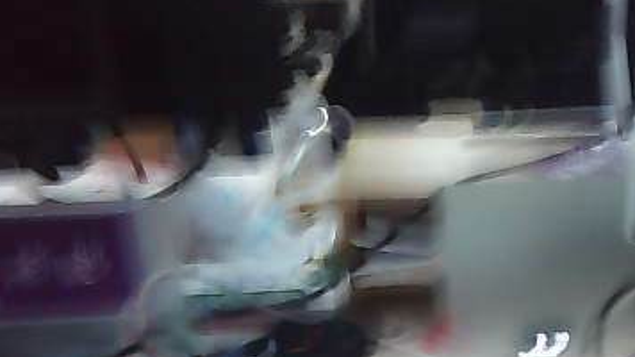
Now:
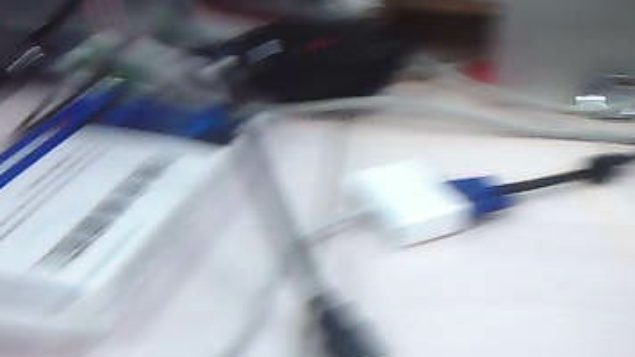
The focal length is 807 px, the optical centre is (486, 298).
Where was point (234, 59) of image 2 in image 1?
out of view
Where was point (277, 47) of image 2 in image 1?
[272, 350]
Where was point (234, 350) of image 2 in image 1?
out of view
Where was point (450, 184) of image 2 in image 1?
out of view
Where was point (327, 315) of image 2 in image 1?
out of view
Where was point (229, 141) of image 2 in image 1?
out of view
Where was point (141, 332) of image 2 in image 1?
out of view
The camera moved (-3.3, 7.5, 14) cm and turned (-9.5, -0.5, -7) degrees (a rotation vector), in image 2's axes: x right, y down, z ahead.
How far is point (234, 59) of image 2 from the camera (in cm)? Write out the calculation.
Same point in image 1: out of view, so can't triangulate
Depth: about 51.9 cm
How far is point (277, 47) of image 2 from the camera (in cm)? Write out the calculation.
Same point in image 1: (272, 350)
Lens distortion: small
Corrected for the turn = (272, 350) rotated by (9.5, 0.5, 7) degrees = (282, 190)
Parallax in y = 190 - 47 = 143 px
Pixels from centre = 190 - 298 = -108 px
Depth = (focal length * move down - pixels from centre * move ahead) / parallax = (807 * 7.5 - (-108) * 14) / 143 = (6052.5 - (-1512)) / 143 = 7564.5 / 143 = 52.9 cm
